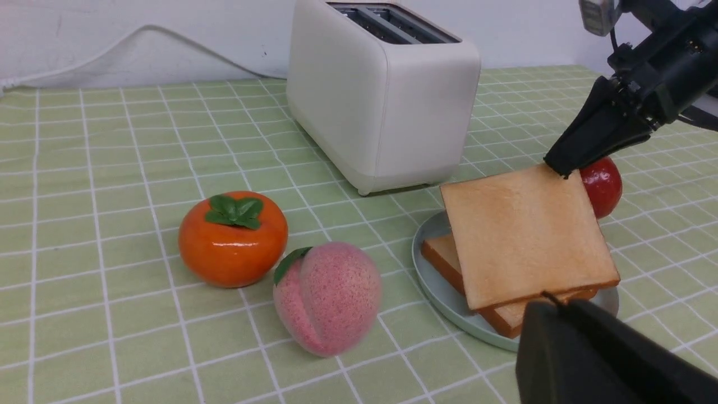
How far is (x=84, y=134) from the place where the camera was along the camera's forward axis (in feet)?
1.88

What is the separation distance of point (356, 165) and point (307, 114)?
0.13 m

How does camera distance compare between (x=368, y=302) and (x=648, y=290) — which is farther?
(x=648, y=290)

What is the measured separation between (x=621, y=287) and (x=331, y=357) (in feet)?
0.96

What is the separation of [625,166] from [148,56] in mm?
672

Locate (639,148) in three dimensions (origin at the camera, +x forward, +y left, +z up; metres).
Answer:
(0.778, -0.423, 0.092)

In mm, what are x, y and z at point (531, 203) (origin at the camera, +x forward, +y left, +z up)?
(423, -141, 4)

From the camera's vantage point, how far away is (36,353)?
340 millimetres

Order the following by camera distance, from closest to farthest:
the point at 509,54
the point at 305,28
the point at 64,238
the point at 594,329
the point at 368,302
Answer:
the point at 594,329 < the point at 368,302 < the point at 64,238 < the point at 305,28 < the point at 509,54

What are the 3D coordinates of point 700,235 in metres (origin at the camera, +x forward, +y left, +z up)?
(0.584, -0.388, -0.031)

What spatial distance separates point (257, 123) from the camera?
0.65 meters

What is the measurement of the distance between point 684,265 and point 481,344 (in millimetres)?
279

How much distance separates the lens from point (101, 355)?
0.35 meters

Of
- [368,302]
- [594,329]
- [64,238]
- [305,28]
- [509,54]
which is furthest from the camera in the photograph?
[509,54]

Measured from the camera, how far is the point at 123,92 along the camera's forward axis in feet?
2.21

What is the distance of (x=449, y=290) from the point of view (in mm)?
431

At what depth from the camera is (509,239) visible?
41.7 centimetres

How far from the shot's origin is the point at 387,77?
1.488 ft

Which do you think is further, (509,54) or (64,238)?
(509,54)

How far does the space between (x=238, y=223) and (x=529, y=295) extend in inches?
9.18

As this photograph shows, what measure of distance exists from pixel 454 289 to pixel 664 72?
8.84 inches

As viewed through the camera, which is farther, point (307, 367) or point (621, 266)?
point (621, 266)

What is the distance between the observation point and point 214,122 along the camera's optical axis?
642 millimetres
